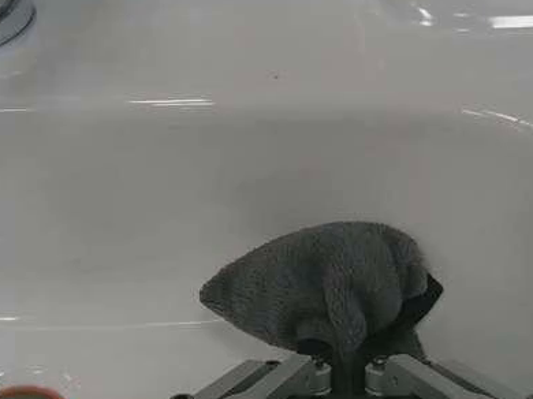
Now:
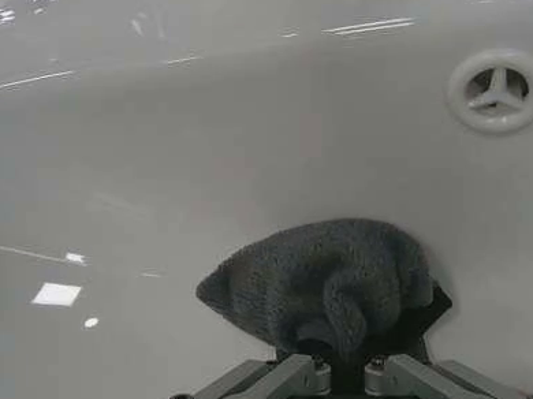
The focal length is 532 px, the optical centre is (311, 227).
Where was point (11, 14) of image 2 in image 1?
out of view
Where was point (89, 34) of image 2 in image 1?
out of view
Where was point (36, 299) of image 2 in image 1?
out of view
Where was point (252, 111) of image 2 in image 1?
out of view
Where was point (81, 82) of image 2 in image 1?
out of view
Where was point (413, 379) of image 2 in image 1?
on the gripper
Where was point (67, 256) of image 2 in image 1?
out of view
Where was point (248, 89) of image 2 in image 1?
out of view
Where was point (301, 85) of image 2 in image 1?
out of view
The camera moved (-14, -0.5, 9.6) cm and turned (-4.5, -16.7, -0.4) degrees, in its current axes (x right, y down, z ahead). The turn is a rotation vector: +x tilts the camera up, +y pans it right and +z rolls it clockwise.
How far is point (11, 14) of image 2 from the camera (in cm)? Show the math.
In image 1: out of view, so can't triangulate
Depth ≈ 22.0 cm
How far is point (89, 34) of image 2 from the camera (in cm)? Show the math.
In image 1: out of view, so can't triangulate
Depth ≈ 19.4 cm
